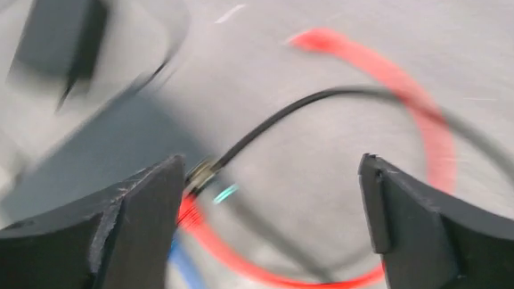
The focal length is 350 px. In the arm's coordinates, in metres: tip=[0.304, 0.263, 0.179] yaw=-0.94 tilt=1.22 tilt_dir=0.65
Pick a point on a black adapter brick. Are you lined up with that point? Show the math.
Black adapter brick: at (65, 28)
Going straight down, the gripper lands at: (286, 207)
Error right in the picture ≈ -0.205 m
Error up in the picture ≈ 0.160 m
Picture right, in the arm's axes = (cos(yaw), sin(yaw)) = (cos(-0.94), sin(-0.94)) = (0.590, -0.808)
Picture up, in the arm's axes = (-sin(yaw), cos(yaw)) = (0.808, 0.590)
Move = error right · picture right + error up · picture up = -0.205 · (0.590, -0.808) + 0.160 · (0.808, 0.590) = (0.008, 0.260) m
New position = tip + move = (0.304, 0.263) + (0.008, 0.260) = (0.312, 0.523) m
Distance to move = √(0.008² + 0.260²) = 0.260 m
Lined up (within 0.02 m)? 0.260 ≥ 0.02, so no
